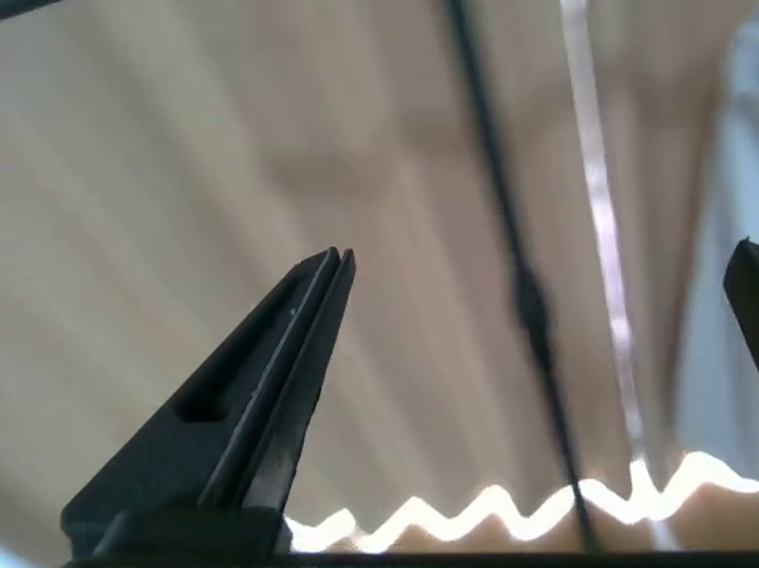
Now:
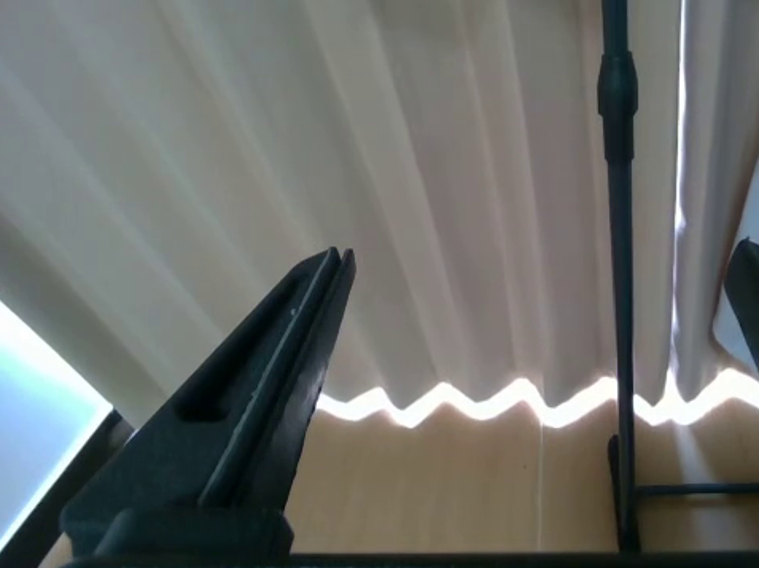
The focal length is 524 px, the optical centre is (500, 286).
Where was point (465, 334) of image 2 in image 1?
[423, 456]
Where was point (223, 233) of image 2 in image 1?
[149, 392]
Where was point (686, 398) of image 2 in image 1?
[659, 488]
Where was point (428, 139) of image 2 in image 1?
[355, 284]
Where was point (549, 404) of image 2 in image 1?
[523, 514]
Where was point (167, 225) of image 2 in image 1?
[86, 390]
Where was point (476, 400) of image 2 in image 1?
[447, 517]
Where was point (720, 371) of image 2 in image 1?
[687, 457]
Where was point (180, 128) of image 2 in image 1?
[87, 299]
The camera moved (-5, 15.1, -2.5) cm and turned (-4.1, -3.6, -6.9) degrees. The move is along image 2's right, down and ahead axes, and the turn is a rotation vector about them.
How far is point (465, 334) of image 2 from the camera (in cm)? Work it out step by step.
In image 1: (423, 456)
Lens distortion: small
With the camera's turn undone = (423, 456) rotated by (4.1, 3.6, 6.9) degrees = (440, 406)
Shift in y = 406 - 334 = 72 px
Pixels from centre = 406 - 286 = 120 px
Depth = (focal length · move down - pixels from centre · move ahead) / shift = (524 · 15.1 - 120 · (-2.5)) / 72 = (7912.4 - (-300)) / 72 = 8212.4 / 72 = 114.1 cm
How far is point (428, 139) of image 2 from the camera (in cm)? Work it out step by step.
In image 1: (355, 284)
Lens distortion: small
With the camera's turn undone = (355, 284) rotated by (4.1, 3.6, 6.9) degrees = (393, 232)
Shift in y = 232 - 139 = 93 px
Pixels from centre = 232 - 286 = -54 px
Depth = (focal length · move down - pixels from centre · move ahead) / shift = (524 · 15.1 - (-54) · (-2.5)) / 93 = (7912.4 - 135) / 93 = 7777.4 / 93 = 83.6 cm
